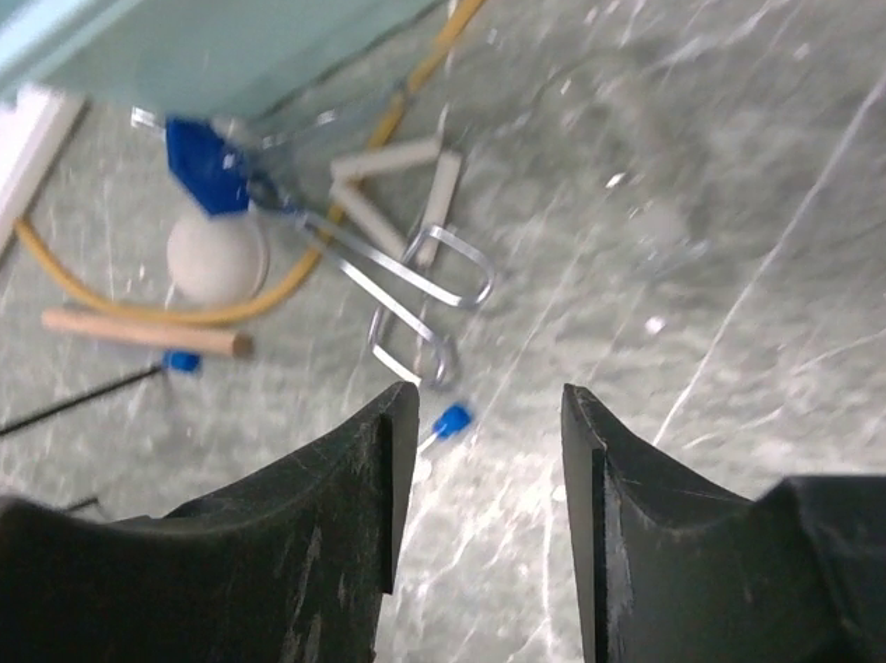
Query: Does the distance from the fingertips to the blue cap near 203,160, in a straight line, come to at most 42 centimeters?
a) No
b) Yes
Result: b) Yes
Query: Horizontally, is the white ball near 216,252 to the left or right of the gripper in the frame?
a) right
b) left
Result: b) left
